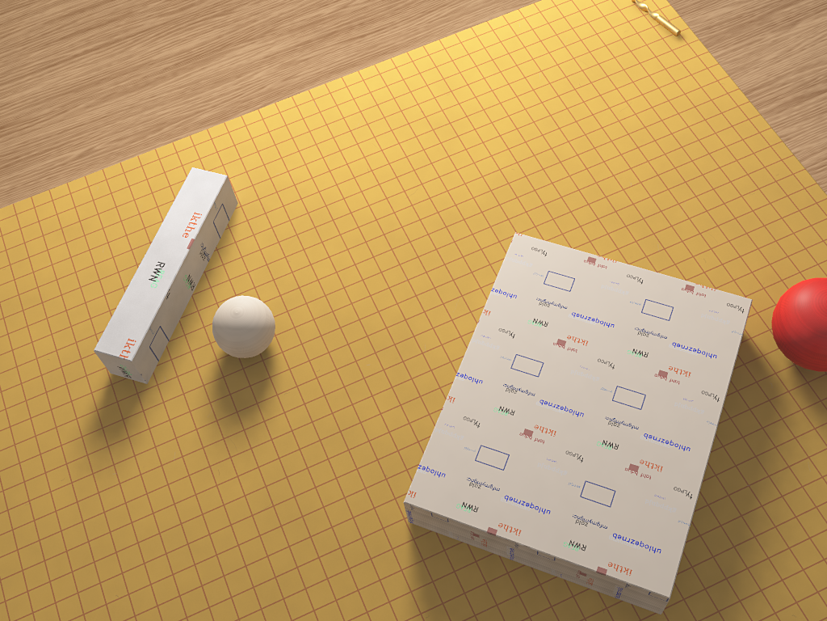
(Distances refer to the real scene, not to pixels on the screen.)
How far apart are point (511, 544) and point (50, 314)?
478 mm

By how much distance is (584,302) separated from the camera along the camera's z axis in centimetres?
85.0

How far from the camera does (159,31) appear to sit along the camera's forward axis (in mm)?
2059

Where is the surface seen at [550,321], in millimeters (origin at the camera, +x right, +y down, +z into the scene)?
(113, 9, 843)

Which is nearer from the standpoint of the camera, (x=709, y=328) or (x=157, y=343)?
(x=709, y=328)

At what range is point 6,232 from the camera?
993 millimetres

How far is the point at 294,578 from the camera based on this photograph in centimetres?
80.4

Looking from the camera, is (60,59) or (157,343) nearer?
(157,343)

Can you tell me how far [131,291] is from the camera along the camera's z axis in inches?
35.20

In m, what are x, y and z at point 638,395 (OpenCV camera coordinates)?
(0.177, 0.067, 0.805)

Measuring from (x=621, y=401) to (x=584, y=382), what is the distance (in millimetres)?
32

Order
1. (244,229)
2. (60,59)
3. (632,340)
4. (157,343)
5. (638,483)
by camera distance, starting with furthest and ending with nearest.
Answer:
(60,59) → (244,229) → (157,343) → (632,340) → (638,483)

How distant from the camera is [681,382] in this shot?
2.649 ft

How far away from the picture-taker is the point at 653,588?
0.731 meters

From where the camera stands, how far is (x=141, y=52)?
203.4 centimetres

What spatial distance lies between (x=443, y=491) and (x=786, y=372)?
1.026 ft

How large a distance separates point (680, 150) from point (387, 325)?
33.2cm
